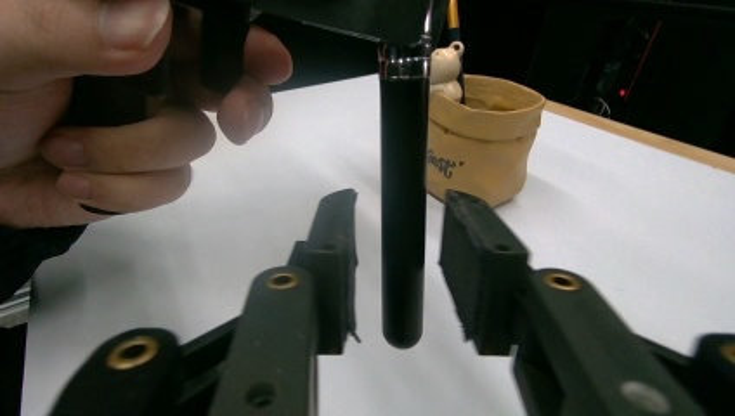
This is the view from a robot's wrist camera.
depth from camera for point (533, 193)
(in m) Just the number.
0.293

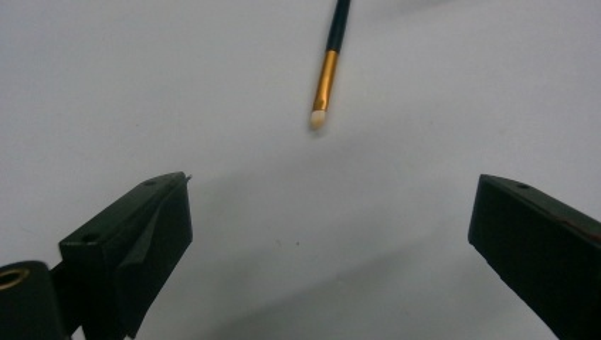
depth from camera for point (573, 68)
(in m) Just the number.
0.156

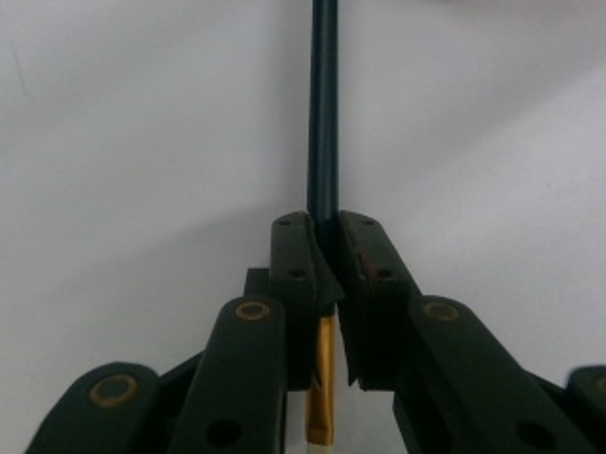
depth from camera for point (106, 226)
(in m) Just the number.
0.114

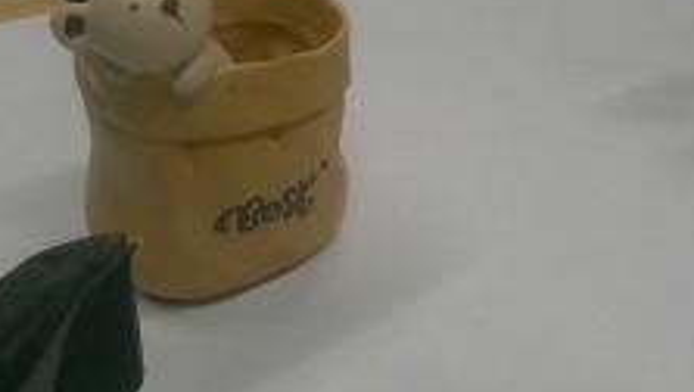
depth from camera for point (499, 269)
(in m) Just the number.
0.230

